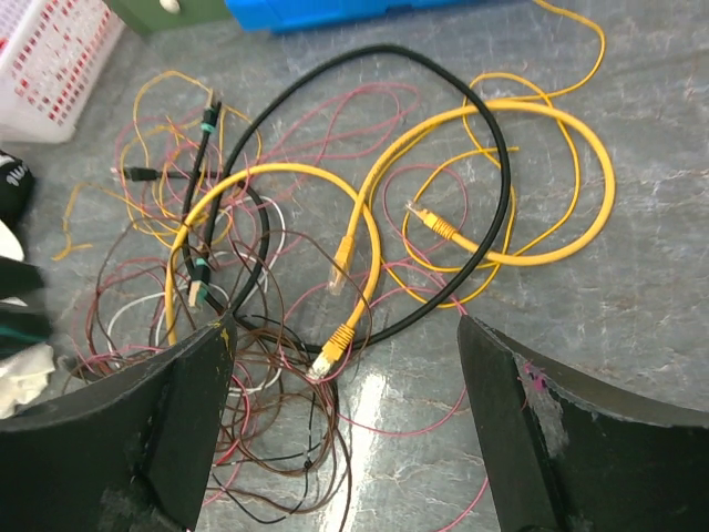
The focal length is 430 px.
Operator: Measure how far pixel x=234, y=136 and pixel x=380, y=400 are from each other. Report lengths in millimetres. Roughly is fine.
Robot: The actual distance between pixel x=234, y=136 and pixel x=380, y=400 is close to 286 mm.
Operator: Camera-to-pixel x=380, y=400 range? Report lengths in millimetres. Roughly is fine.
Robot: Pixel x=380, y=400 sits 287 mm from the camera.
Operator: Pixel x=564, y=126 or pixel x=121, y=195: which one is nearer the camera?
Robot: From the camera's viewpoint, the closer of pixel x=564, y=126 and pixel x=121, y=195 is pixel x=564, y=126.
Operator: How far off is pixel x=564, y=126 from pixel x=605, y=98? Report lengths in millimetres. Roughly is fine.
Robot: Measured in 3D, the distance from pixel x=605, y=98 to pixel x=564, y=126 is 35 mm.
Operator: Judging from the image, how far is pixel x=456, y=19 from pixel x=121, y=195? Report lengths in millimetres. Roughly is fine.
Robot: Pixel x=121, y=195 lies at a distance from pixel x=456, y=19 of about 369 mm.
